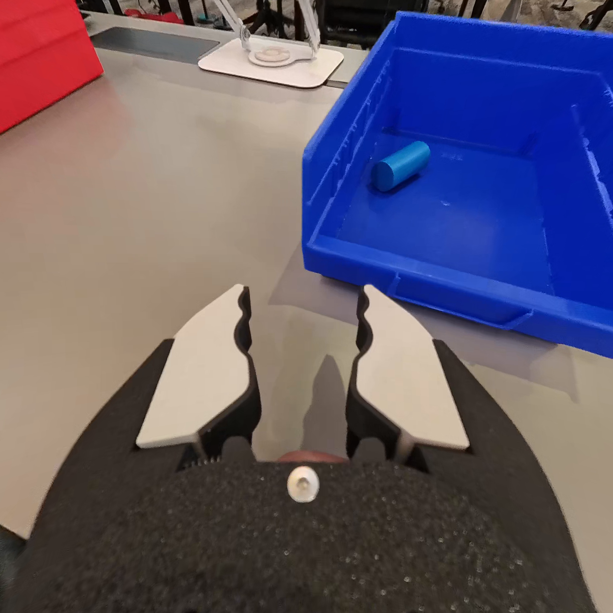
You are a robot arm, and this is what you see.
Which is the closer of the two, point [211, 258] or point [144, 8]?
Point [211, 258]
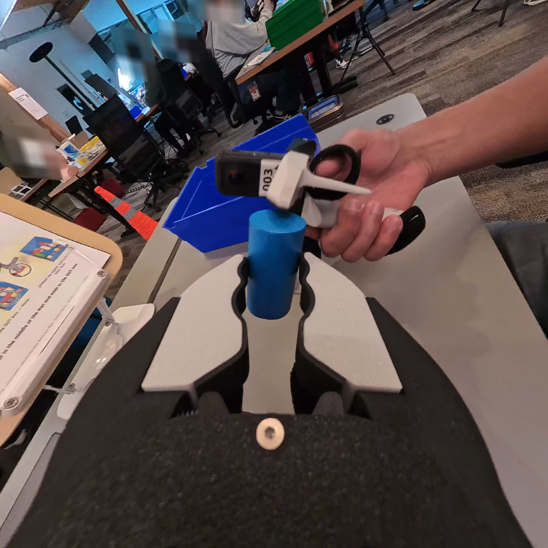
Which is the closer of the two, point [249, 332] or point [144, 222]?
Point [249, 332]
